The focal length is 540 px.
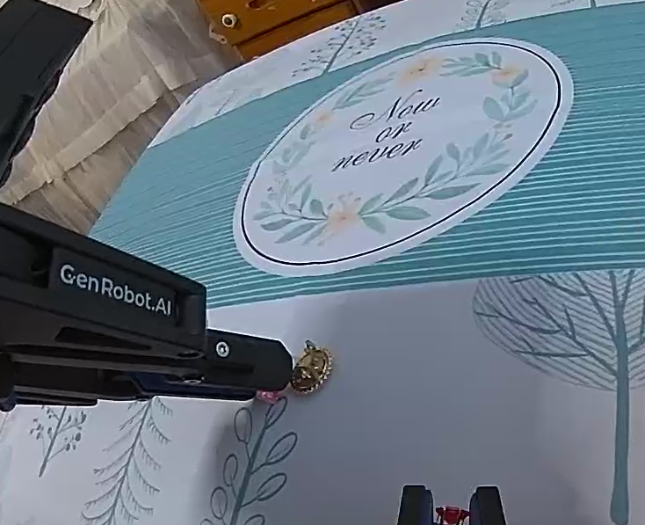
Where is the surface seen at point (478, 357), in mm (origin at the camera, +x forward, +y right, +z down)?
(166, 50, 30)

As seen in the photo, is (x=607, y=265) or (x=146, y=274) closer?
(x=146, y=274)

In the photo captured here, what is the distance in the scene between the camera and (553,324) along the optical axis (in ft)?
0.52

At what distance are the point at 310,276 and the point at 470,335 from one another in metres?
0.09

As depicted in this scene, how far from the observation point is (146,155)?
1.808ft

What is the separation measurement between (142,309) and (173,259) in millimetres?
234

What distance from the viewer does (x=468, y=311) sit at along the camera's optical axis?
7.12 inches

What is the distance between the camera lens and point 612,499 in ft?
0.37

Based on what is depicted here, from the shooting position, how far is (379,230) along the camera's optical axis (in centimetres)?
23.9

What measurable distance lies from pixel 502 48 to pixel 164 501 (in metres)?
0.31

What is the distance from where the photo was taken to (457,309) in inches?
7.26

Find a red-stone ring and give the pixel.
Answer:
(451, 520)

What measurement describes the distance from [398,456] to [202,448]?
9.3 cm

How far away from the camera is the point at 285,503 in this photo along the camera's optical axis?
171 mm

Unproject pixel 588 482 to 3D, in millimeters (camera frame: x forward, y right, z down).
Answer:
(120, 69, 57)

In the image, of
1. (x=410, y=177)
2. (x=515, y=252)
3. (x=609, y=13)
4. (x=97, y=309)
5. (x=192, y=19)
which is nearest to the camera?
(x=97, y=309)

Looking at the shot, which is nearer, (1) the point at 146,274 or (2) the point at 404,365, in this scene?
(1) the point at 146,274

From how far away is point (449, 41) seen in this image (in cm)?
34.6
